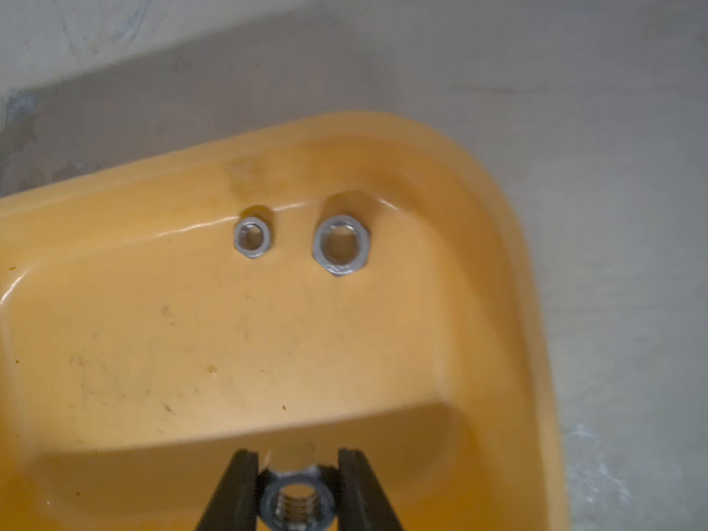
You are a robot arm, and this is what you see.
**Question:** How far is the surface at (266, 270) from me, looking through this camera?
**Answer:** 6.9in

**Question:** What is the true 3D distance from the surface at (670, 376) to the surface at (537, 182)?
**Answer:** 3.8in

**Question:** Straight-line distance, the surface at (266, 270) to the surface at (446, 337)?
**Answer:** 3.3in

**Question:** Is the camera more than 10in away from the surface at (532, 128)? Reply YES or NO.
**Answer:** NO

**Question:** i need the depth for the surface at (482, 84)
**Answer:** 6.7in

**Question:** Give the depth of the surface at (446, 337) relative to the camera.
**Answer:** 6.9in

